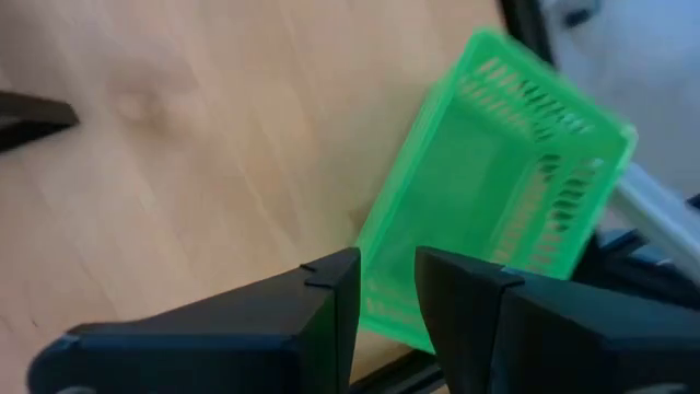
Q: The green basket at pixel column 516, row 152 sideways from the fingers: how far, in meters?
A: 0.100 meters to the right
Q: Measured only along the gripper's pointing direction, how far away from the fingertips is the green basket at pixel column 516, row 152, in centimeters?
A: 13.7 centimeters
